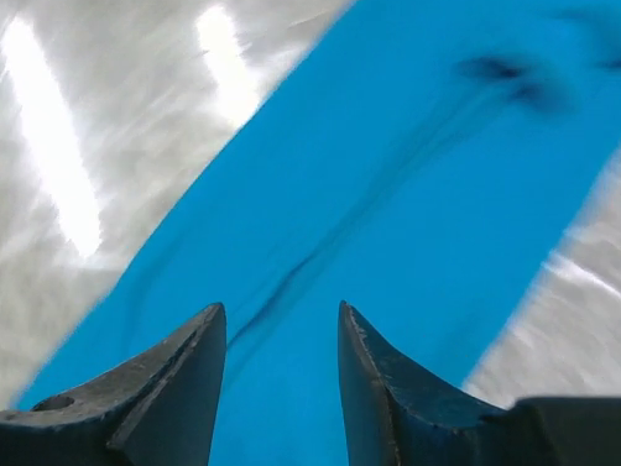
1. Say how far point 81,343 is from point 544,362. Answer in centimetres.
That's roughly 30.9 cm.
2. Please report the distance between the lens and point 81,343. Answer in centimetres.
29.3 cm or so.
3. how far is it point 402,277 to point 27,251
Answer in centimetres.
Estimated: 23.9 cm.
4. I'd like the distance from the camera to point 308,304. Answer in centimetres.
Point 308,304 sits about 31.4 cm away.
5. In three-dimensional space, how far apart are point 308,304 and point 481,294 in centimetres?
About 11.9 cm.
6. depth of point 544,362
Answer in centimetres.
Its depth is about 33.7 cm.
